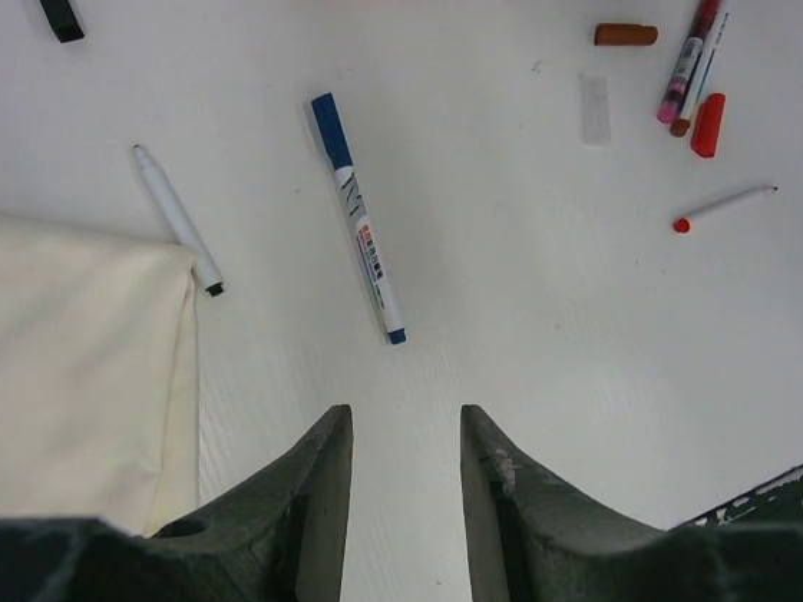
> If the arm must stay on the far side of the red cap near (709, 122) from the blue cap near (323, 106), which side of the red cap near (709, 122) should it be on, left or right?
right
> To grab the brown cap near (610, 35) from the side while staying clear of the white pen near (157, 182), approach from its left or right side, camera's view?
right
> The brown cap near (610, 35) sits toward which compass direction, west or east, if this photo was taken with the camera level and looking south?
west
> Passing an item from the spot of the pink pen near (693, 49) to the spot of the white pen near (157, 182), which image direction does it move: left or right?
left
> To separate the blue cap near (323, 106) from the pink pen near (693, 49) by inserting the gripper between them, on which side of the blue cap near (323, 106) does it enter in the image, left or right?
right
> If the red cap near (709, 122) were shoved to the right across the picture, would it head toward the middle or the edge?
the edge
